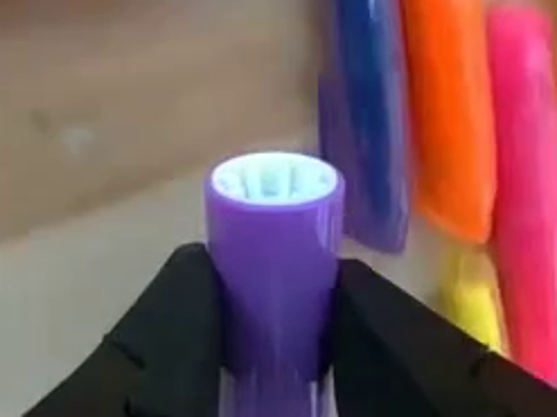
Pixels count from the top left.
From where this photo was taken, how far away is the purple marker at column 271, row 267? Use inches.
Approximately 3.6 inches.
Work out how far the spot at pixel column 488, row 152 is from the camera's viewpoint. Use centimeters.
Approximately 13.0 centimeters.
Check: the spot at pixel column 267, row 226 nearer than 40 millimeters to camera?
No.
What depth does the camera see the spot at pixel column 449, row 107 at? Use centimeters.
Approximately 12.5 centimeters.
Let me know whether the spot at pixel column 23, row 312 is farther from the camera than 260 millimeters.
No.
